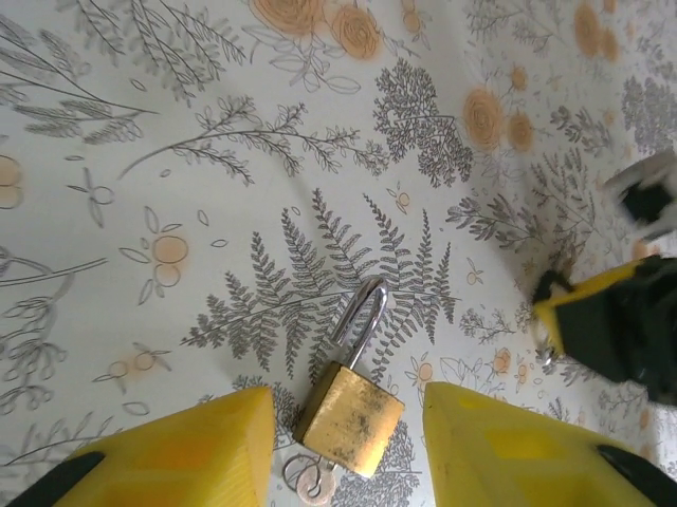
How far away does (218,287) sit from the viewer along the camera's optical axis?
171 millimetres

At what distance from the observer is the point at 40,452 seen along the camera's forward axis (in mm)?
138

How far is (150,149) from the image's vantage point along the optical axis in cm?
15.7

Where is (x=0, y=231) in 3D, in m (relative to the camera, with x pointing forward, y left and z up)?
(0.132, 0.110, 0.007)

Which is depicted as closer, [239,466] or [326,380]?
[239,466]

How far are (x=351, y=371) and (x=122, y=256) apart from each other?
4.27 inches

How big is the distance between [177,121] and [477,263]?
0.193 meters

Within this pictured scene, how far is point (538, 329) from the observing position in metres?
0.305

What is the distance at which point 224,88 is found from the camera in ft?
0.568

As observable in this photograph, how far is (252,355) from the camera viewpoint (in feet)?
0.590

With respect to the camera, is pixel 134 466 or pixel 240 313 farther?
pixel 240 313

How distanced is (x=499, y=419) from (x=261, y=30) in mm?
182

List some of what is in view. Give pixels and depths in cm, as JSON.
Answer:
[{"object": "brass padlock", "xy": [351, 410], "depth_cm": 18.9}]

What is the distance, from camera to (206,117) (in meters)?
0.169

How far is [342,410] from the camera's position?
0.612 feet

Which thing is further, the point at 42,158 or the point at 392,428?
the point at 392,428

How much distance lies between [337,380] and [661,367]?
0.169 meters

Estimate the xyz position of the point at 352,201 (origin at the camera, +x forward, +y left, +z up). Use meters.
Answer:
(0.210, -0.005, 0.027)
